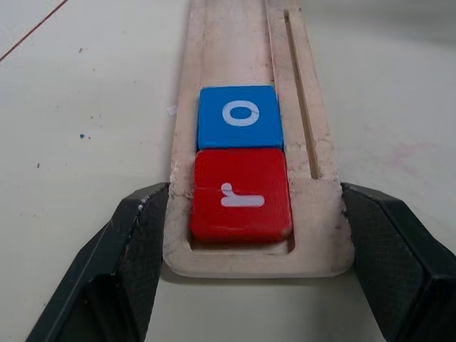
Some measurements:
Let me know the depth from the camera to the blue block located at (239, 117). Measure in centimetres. The blue block located at (239, 117) sits about 10.1 cm away.
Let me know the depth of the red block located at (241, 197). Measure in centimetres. The red block located at (241, 197) sits about 8.4 cm away.
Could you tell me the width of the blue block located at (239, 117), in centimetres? I'd put it at 2.9 cm.
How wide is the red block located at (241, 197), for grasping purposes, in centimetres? Looks like 2.8 cm.
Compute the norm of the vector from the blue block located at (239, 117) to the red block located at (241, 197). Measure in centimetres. Just about 3.2 cm.
